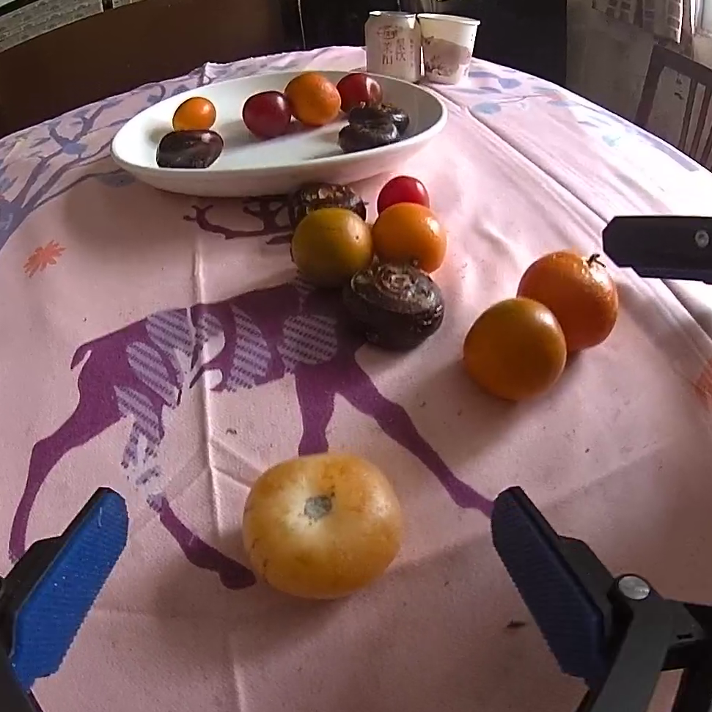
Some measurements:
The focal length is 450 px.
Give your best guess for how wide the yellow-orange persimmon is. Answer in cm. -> 4.1
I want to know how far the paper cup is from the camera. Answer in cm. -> 39.8
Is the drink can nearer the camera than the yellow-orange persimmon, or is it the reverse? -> yellow-orange persimmon
